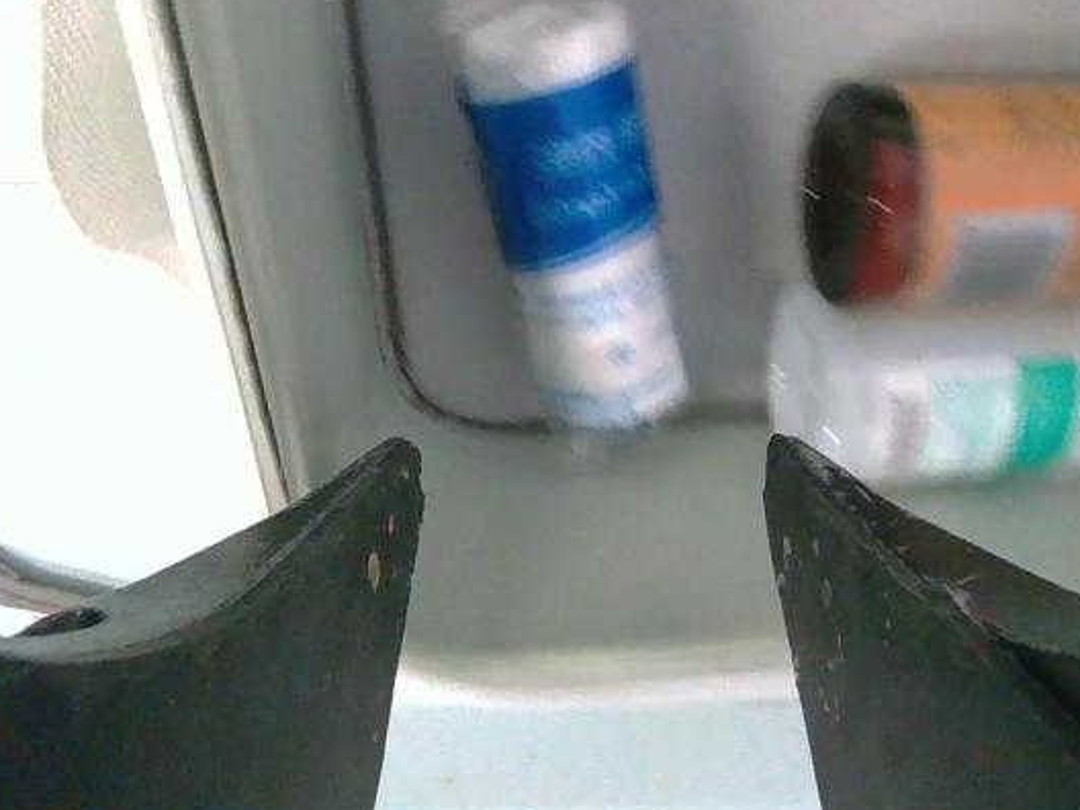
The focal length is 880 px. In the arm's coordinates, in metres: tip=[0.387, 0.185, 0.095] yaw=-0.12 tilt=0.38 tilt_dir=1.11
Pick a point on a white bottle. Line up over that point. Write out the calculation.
White bottle: pixel (968, 393)
Where the gripper would land: (569, 352)
Gap right in the picture ≈ 0.082 m
Gap up in the picture ≈ -0.010 m
Picture right, in the arm's axes = (cos(yaw), sin(yaw)) = (cos(-0.12), sin(-0.12)) = (0.993, -0.120)
Picture up, in the arm's axes = (-sin(yaw), cos(yaw)) = (0.120, 0.993)
Move = gap right · picture right + gap up · picture up = 0.082 · (0.993, -0.120) + (-0.010) · (0.120, 0.993) = (0.080, -0.020) m
New position = tip + move = (0.387, 0.185) + (0.080, -0.020) = (0.467, 0.165) m
Length of the move = √(0.080² + (-0.020)²) = 0.082 m
Lined up before moving (within 0.02 m)? 0.082 ≥ 0.02, so no
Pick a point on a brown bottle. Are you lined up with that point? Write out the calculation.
Brown bottle: pixel (993, 193)
Where the gripper would land: (569, 352)
Gap right in the picture ≈ 0.075 m
Gap up in the picture ≈ 0.034 m
Picture right, in the arm's axes = (cos(yaw), sin(yaw)) = (cos(-0.12), sin(-0.12)) = (0.993, -0.120)
Picture up, in the arm's axes = (-sin(yaw), cos(yaw)) = (0.120, 0.993)
Move = gap right · picture right + gap up · picture up = 0.075 · (0.993, -0.120) + 0.034 · (0.120, 0.993) = (0.079, 0.025) m
New position = tip + move = (0.387, 0.185) + (0.079, 0.025) = (0.466, 0.210) m
Length of the move = √(0.079² + 0.025²) = 0.083 m
Lined up (within 0.02 m)? 0.083 ≥ 0.02, so no
